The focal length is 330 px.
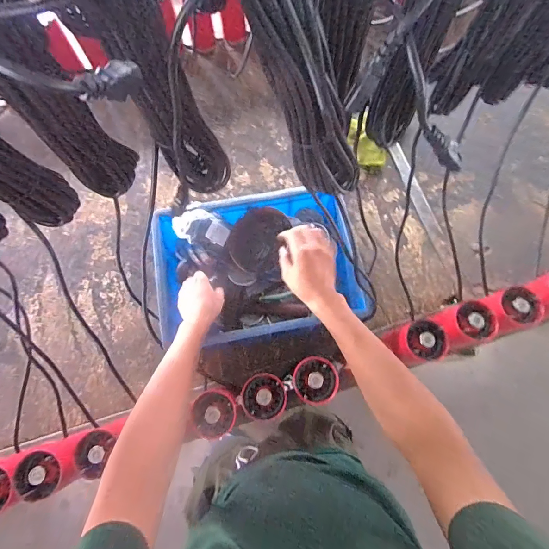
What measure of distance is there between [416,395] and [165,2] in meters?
1.10

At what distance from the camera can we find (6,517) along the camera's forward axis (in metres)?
1.22

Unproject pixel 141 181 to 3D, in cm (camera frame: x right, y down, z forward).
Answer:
(-35.8, -25.2, 88.9)

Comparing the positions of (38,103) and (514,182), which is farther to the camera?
(514,182)

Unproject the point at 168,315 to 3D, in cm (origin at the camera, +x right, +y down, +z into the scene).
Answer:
(-21.0, 8.2, 65.6)

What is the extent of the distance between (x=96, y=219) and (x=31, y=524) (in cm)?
123.8

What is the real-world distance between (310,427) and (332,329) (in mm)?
271

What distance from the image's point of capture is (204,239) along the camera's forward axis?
2.262 ft

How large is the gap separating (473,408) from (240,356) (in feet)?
5.15

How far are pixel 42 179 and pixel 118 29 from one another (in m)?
0.23

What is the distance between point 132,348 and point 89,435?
0.21 m

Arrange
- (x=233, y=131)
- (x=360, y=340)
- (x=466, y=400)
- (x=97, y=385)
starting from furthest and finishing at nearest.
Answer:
(x=466, y=400), (x=233, y=131), (x=97, y=385), (x=360, y=340)

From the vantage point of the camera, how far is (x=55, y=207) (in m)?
0.44

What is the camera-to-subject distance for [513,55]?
17.81 inches

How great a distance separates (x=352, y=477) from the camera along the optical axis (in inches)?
18.60

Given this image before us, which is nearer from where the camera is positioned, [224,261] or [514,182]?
[224,261]

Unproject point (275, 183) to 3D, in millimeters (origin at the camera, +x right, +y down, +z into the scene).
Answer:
(3, -246, 886)

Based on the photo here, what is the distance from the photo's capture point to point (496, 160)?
885mm

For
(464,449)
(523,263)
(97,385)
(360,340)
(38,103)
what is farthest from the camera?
(523,263)

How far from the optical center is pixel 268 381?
1.965 ft

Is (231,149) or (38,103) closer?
(38,103)

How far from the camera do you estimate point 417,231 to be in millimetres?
846

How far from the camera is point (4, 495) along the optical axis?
1.759 feet
